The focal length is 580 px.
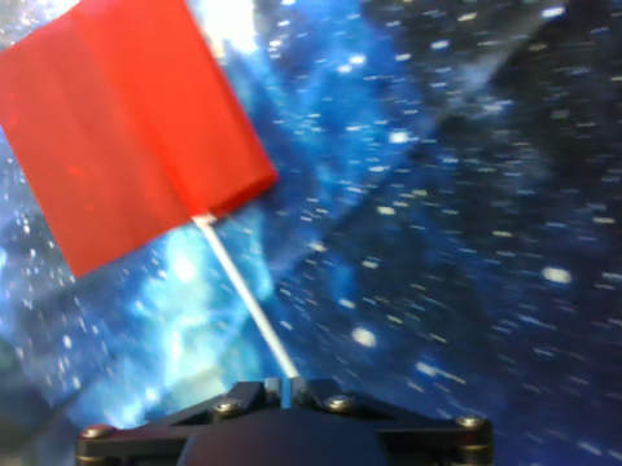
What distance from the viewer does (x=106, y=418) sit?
0.34m

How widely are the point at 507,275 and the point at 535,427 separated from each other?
3.44 inches

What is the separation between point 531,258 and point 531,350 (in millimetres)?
52

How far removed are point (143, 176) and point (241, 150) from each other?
0.214 feet

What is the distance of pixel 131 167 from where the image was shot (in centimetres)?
34.2

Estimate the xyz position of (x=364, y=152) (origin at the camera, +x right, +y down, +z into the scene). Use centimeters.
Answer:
(3.1, -4.7, 34.2)

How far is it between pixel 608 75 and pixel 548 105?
0.04 meters

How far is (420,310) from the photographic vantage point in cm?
34.0

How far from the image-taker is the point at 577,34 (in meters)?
0.34

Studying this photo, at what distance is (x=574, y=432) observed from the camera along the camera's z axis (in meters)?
0.34

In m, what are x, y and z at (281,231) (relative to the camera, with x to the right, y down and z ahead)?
(-0.017, -0.001, 0.341)

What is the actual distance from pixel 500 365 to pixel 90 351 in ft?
0.78

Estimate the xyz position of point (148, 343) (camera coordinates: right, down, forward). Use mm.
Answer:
(-95, 65, 340)

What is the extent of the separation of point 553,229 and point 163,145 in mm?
229

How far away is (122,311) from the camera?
0.34 meters

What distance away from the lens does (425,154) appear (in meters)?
0.34

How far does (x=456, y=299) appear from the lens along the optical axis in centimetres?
34.0

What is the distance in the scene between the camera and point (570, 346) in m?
0.34
